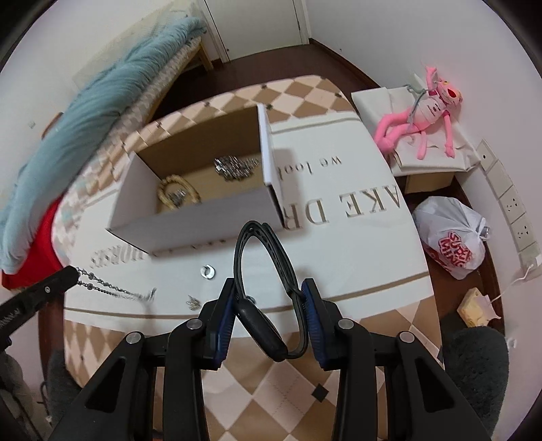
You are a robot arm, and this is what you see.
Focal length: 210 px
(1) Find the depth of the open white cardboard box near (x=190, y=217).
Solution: 16.8 cm
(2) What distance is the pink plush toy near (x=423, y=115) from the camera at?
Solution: 46.9 cm
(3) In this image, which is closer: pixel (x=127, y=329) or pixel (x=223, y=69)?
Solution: pixel (x=127, y=329)
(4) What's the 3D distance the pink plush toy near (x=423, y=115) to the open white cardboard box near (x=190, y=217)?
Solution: 74.9 cm
